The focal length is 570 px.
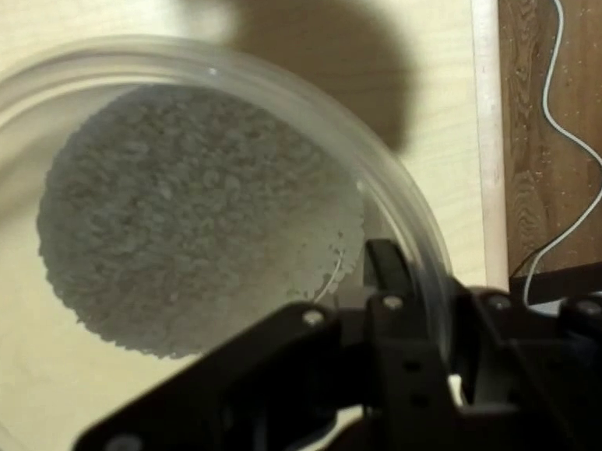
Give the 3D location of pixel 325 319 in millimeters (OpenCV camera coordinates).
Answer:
(5, 21, 127)

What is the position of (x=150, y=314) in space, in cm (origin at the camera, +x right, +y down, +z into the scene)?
(-5.4, 3.2, 20.4)

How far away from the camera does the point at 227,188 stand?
0.608 feet

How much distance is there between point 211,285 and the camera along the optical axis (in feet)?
0.655

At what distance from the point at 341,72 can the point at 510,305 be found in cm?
30.8

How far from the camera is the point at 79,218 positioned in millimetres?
192

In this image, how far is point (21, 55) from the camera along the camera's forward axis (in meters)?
0.376

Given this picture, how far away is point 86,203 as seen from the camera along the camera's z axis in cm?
19.0

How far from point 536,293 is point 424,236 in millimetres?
1434

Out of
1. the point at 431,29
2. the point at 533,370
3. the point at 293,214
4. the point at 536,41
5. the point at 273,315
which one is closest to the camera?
the point at 533,370

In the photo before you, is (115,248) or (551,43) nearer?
(115,248)

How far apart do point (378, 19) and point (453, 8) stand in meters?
0.054

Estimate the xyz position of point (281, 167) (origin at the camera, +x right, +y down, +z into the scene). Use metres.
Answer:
(-0.006, -0.018, 0.181)

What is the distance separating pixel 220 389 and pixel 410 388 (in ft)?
0.109

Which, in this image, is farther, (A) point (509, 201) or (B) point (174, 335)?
(A) point (509, 201)

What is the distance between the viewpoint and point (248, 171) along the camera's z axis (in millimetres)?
182

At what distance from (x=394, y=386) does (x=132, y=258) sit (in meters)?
0.125

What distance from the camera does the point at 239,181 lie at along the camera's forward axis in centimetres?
18.4

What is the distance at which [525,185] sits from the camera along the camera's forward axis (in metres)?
1.405

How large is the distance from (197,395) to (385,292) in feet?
0.178

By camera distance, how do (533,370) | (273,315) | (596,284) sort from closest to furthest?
(533,370)
(273,315)
(596,284)

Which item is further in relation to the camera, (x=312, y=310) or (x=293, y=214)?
(x=293, y=214)

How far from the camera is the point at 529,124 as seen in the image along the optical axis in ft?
4.405
